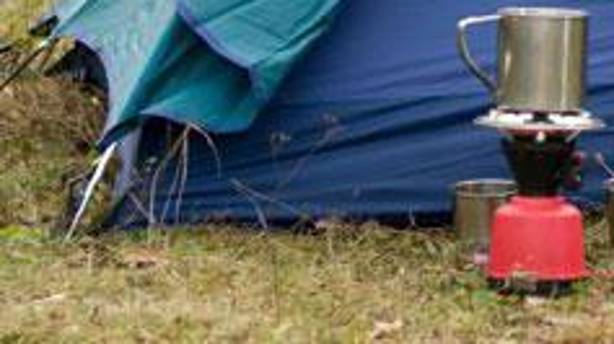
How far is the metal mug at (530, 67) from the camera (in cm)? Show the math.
Endpoints: (457, 53), (587, 53)
True size: about 16.6 cm
Apparent size = 587 - 457 = 130 px
Focal length: about 5250 px
Depth = focal length * true size / apparent size = 5250 * 16.6 / 130 = 670.4 cm
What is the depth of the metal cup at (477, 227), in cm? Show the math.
Endpoints: (500, 178), (467, 262)
True size: about 12.5 cm
Apparent size = sqrt((500 - 467)^2 + (262 - 178)^2) = 90 px
Depth = focal length * true size / apparent size = 5250 * 12.5 / 90 = 729.2 cm
